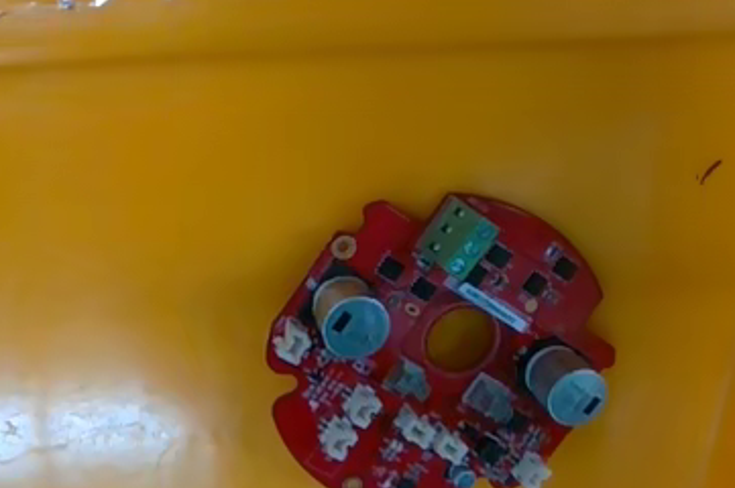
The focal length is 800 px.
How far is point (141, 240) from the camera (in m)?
0.20
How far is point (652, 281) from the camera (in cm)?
21.1
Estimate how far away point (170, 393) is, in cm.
22.0
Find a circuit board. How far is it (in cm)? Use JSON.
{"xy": [438, 354], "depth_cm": 21.2}
